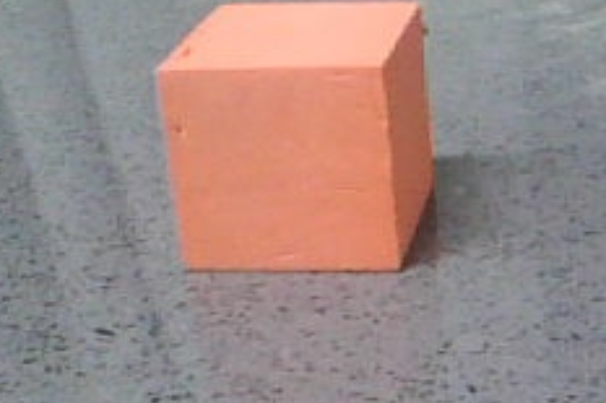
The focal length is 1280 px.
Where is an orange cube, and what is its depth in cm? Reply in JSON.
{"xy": [289, 100], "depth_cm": 33.0}
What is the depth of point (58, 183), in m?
0.417
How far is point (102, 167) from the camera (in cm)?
42.9
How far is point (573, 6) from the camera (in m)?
0.575
